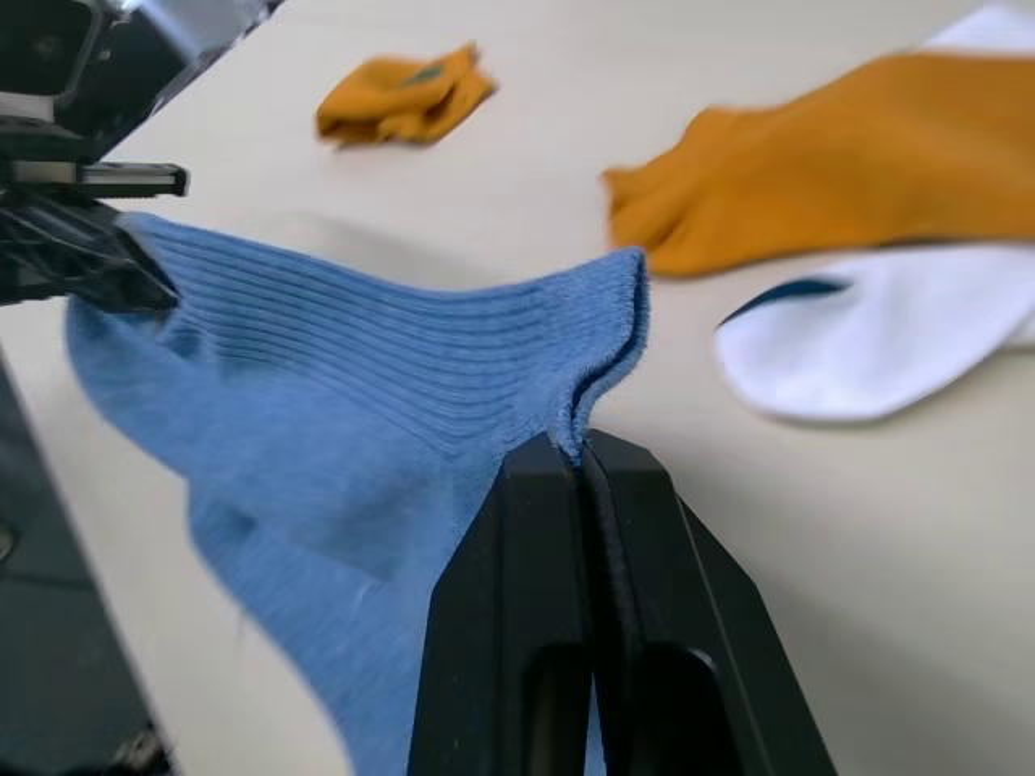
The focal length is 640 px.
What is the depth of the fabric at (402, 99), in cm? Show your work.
Actual size ≈ 12.0 cm
Edge pixels: (318, 111), (494, 87)
Size in pixels = √((494 − 318)² + (111 − 87)²) = 178 px
Depth = focal length × actual size ÷ size in pixels = 640 × 12.0 ÷ 178 = 43.1 cm
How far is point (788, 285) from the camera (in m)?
0.216
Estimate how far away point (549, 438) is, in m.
0.089
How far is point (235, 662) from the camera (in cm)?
22.7
